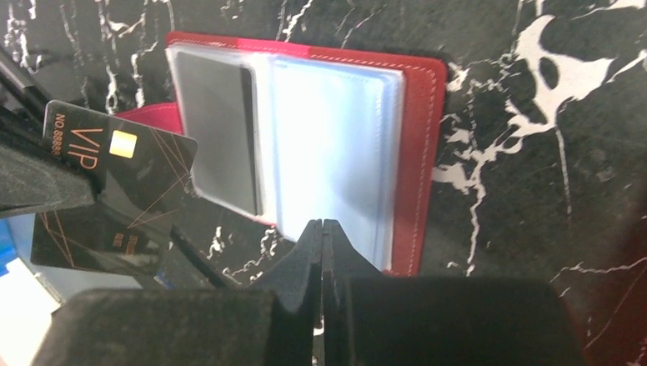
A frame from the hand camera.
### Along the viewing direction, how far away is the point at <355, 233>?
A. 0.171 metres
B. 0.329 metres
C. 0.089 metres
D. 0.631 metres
A. 0.171 metres

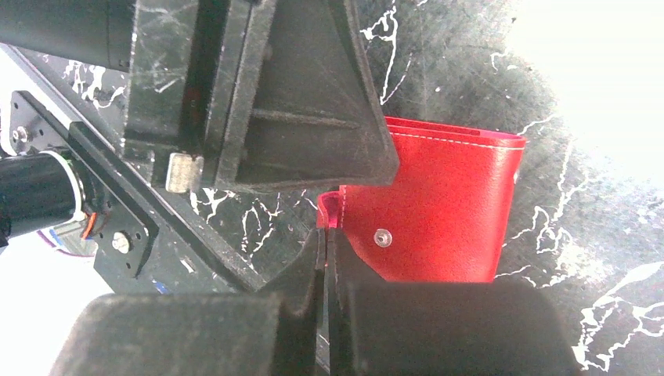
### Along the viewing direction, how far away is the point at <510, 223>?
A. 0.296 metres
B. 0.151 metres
B. 0.151 metres

